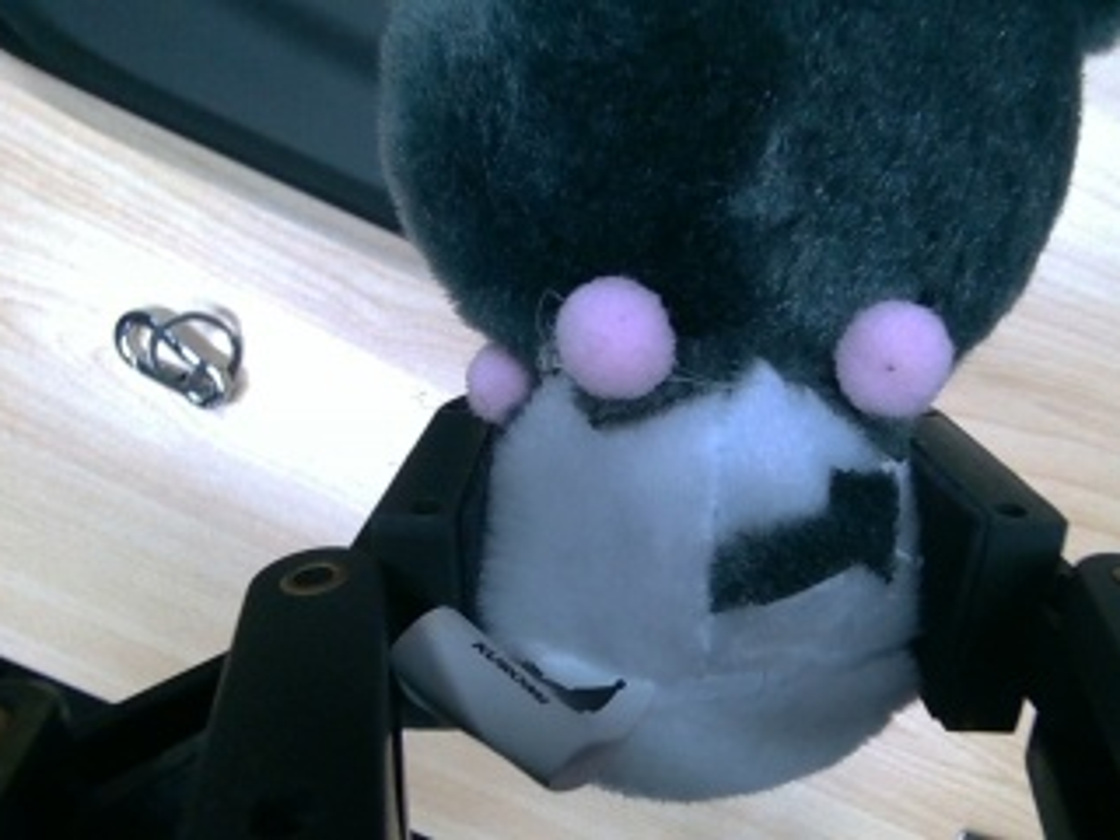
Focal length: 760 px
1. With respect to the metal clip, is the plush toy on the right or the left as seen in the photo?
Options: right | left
right
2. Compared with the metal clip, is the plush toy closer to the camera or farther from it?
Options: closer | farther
closer
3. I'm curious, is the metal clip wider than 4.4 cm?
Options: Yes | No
No
